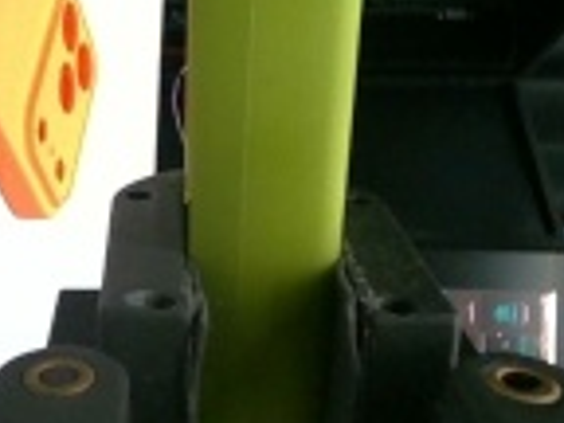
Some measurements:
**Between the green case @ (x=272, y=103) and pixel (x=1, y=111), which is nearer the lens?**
The green case @ (x=272, y=103).

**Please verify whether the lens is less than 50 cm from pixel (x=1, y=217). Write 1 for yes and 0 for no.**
1

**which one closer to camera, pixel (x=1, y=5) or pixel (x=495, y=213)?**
Pixel (x=1, y=5).

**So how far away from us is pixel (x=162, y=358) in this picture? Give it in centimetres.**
Approx. 7.4 cm.

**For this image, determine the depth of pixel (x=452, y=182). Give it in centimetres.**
Approx. 156.8 cm.

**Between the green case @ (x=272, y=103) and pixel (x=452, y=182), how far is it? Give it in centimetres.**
Approx. 152.0 cm.

